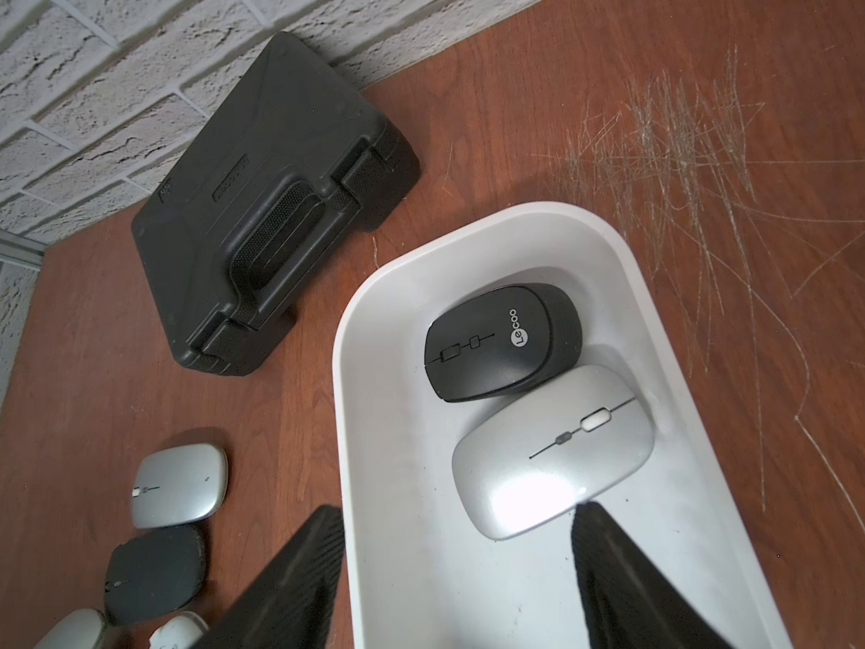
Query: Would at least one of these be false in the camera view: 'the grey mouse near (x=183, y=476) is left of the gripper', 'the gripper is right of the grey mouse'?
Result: no
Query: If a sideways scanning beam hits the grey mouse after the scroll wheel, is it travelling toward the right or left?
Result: left
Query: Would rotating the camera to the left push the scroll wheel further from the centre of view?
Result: yes
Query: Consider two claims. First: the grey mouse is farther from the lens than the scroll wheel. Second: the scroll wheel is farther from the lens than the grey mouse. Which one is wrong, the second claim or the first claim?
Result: the second claim
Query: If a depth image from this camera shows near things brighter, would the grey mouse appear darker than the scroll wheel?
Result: yes
